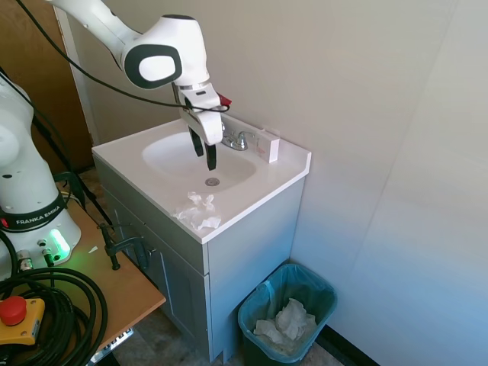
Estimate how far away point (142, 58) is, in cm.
56.5
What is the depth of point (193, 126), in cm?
73.5
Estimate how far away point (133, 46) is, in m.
0.569
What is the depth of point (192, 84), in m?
0.651
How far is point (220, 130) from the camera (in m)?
0.669
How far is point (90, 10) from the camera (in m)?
0.584
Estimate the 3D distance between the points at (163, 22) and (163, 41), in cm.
3.8
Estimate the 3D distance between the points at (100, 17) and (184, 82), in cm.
20.3
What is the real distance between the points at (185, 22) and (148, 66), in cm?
11.6
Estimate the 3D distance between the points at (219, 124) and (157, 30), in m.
0.218
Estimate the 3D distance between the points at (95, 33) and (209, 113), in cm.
27.9
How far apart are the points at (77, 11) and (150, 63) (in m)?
0.169
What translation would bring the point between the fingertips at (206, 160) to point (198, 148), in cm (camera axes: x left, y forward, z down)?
2.3, 1.7, -3.5
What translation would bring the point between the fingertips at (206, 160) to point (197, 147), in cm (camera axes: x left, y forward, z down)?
2.5, 1.5, -3.7
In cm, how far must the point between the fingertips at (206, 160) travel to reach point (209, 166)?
5.0
